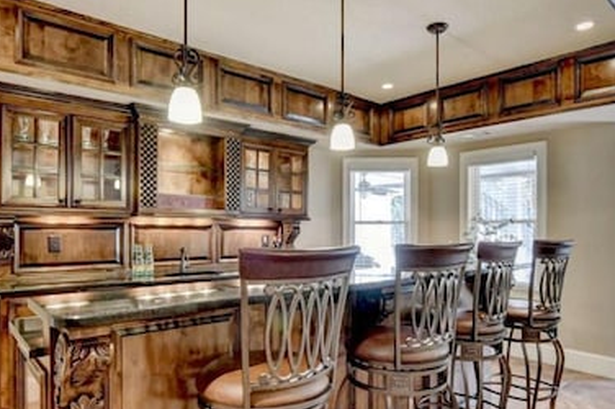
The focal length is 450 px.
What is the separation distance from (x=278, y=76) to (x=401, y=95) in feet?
4.73

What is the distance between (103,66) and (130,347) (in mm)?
2403

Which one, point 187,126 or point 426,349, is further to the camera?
point 187,126

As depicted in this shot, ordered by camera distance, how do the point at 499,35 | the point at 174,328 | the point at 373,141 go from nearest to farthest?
1. the point at 174,328
2. the point at 499,35
3. the point at 373,141

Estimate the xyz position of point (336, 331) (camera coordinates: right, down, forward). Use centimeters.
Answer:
(10, 45, 158)

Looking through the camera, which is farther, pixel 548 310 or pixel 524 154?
pixel 524 154

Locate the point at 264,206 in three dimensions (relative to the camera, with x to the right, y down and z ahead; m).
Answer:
(-0.43, 0.04, 4.66)

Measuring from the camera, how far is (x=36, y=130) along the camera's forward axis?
11.3 feet

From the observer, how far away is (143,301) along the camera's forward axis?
5.44 feet

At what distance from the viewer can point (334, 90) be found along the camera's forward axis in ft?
15.7

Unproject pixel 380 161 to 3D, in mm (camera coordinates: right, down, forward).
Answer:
(899, -510, 5562)

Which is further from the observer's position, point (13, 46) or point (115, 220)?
point (115, 220)

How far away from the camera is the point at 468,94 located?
443cm

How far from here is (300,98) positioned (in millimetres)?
4525

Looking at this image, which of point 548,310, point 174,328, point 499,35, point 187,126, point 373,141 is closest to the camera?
point 174,328

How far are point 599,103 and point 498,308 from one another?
2.18 metres

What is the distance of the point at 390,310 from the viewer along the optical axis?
2.48 meters

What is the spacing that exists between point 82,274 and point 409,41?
3.08 m

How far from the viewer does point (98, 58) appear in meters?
3.33

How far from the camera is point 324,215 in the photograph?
5.45 metres

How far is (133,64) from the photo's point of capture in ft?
11.4

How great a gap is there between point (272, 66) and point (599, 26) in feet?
8.35

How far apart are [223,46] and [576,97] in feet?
9.41
